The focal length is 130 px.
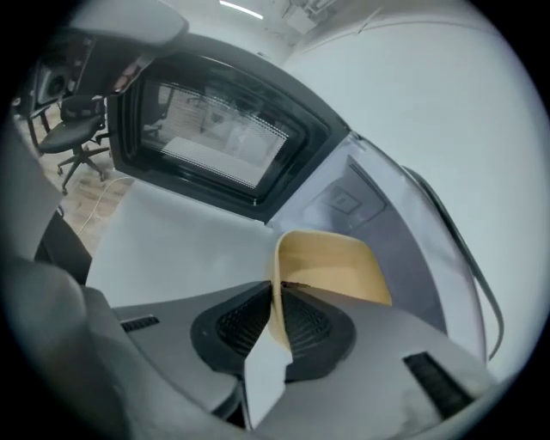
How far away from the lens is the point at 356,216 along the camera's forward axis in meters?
0.357

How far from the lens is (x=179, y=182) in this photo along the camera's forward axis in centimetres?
20.2

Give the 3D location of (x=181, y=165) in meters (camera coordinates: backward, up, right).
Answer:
(-0.189, 0.090, -0.164)

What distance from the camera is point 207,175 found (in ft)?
0.694

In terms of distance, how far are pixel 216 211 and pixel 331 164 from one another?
230 mm

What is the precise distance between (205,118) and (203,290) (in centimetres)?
25.6

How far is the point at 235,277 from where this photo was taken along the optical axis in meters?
0.208

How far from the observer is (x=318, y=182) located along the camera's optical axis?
8.65 inches

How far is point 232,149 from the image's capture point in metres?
0.186

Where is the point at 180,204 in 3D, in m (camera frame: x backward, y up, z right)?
(-0.214, 0.023, -0.180)

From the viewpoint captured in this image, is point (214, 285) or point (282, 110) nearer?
point (282, 110)

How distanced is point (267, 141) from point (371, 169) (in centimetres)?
15.0

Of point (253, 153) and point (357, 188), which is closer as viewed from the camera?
point (253, 153)

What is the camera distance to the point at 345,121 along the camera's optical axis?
142 mm

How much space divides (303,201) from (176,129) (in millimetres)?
255

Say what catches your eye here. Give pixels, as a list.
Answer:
- container [331, 267]

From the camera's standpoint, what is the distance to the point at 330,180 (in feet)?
0.703

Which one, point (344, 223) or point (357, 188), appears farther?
point (344, 223)
